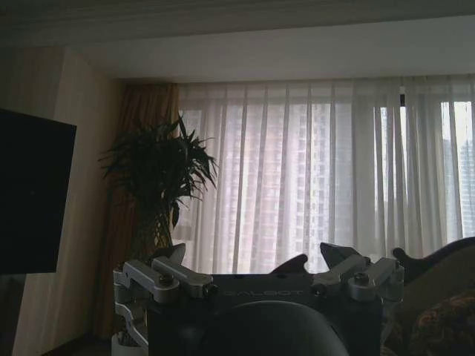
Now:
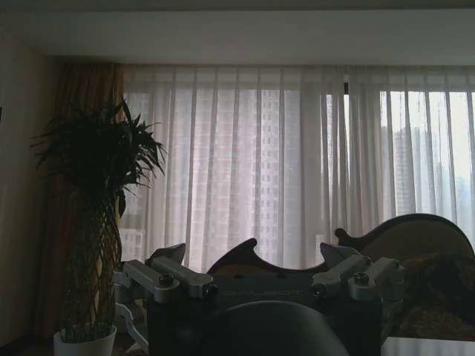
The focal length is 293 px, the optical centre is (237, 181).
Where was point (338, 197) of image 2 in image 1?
[394, 215]
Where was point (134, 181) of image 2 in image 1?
[188, 193]
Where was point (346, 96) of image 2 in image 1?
[402, 108]
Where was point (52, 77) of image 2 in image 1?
[117, 98]
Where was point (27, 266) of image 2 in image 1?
[89, 270]
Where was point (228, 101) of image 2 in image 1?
[277, 116]
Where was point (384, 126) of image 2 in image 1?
[447, 139]
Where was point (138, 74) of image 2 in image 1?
[192, 92]
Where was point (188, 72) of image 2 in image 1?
[238, 89]
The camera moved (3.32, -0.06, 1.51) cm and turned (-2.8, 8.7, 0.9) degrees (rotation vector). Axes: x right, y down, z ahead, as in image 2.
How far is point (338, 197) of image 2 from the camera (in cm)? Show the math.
Same point in image 1: (394, 215)
Lens distortion: small
With the camera's turn undone = (394, 215) rotated by (2.8, -8.7, -0.9) degrees = (341, 197)
Parallax in x = 341 - 338 = 3 px, too small to triangulate
Estimated depth: about 243.0 cm
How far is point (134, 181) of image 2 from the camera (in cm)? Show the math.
Same point in image 1: (188, 193)
Lens distortion: small
With the camera's turn undone = (188, 193) rotated by (2.8, -8.7, -0.9) degrees = (141, 180)
Parallax in x = 141 - 134 = 7 px, too small to triangulate
Estimated depth: about 183.9 cm
